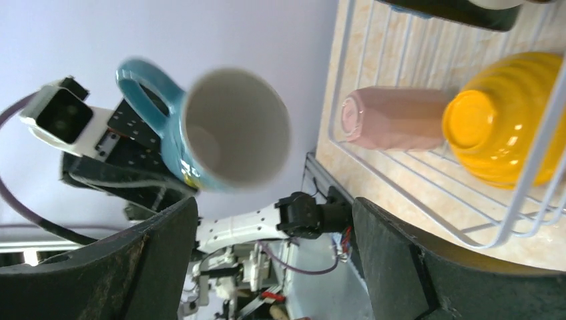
> Which way must you shift to be aligned with the dish rack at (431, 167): left or right?
Right!
> How far in front of the end effector tip, along its axis, is the dish rack?
6.8 inches more.
